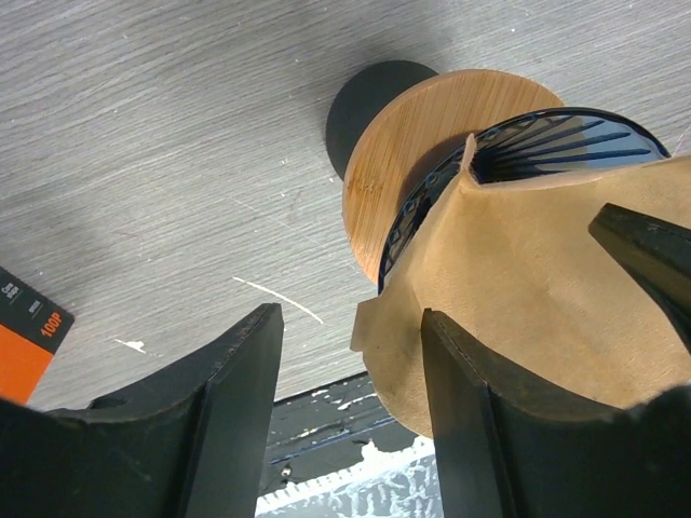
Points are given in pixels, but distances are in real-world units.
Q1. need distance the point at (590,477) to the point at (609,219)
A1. ~7.8 cm

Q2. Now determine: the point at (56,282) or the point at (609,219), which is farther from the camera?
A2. The point at (56,282)

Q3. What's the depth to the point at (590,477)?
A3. ~4.8 cm

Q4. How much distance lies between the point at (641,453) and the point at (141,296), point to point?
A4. ~34.9 cm

